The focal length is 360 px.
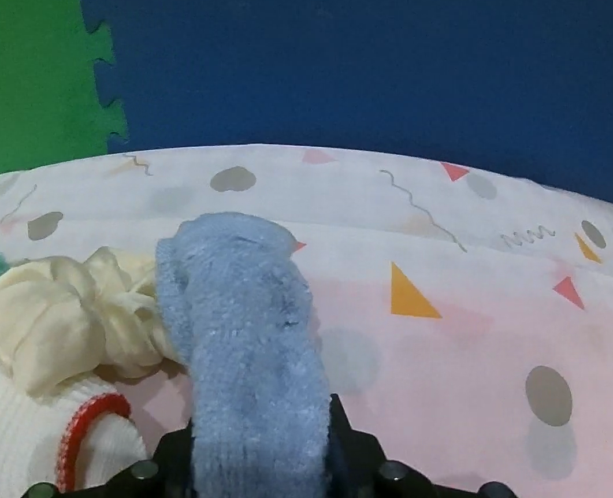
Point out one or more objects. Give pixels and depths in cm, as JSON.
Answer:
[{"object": "cream scrunchie", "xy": [66, 319], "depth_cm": 8.4}, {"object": "red cuff", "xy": [71, 444], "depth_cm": 7.1}, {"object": "blue fuzzy sock", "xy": [251, 348], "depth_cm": 9.0}]

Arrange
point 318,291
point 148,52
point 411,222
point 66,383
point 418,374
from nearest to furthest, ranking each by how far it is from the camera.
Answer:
point 66,383 → point 418,374 → point 318,291 → point 411,222 → point 148,52

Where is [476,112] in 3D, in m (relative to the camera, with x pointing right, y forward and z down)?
(0.145, 0.263, -0.120)

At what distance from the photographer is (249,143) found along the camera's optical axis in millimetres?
286

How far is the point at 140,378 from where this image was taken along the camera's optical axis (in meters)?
0.12

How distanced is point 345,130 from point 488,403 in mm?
226

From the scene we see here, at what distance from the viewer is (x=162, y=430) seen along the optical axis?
0.11 m

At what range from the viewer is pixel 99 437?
0.08 metres

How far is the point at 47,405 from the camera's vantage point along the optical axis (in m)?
0.08

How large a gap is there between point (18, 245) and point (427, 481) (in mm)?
260

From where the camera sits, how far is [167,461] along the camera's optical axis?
0.229 feet

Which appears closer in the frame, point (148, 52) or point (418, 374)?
point (418, 374)

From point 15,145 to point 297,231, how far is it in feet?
1.02

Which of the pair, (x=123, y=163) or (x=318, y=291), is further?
(x=123, y=163)

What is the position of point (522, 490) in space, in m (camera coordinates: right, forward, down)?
(0.089, 0.096, 0.087)

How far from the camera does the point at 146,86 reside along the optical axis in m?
0.26

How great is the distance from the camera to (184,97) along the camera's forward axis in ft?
0.86

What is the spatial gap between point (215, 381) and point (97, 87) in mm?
293
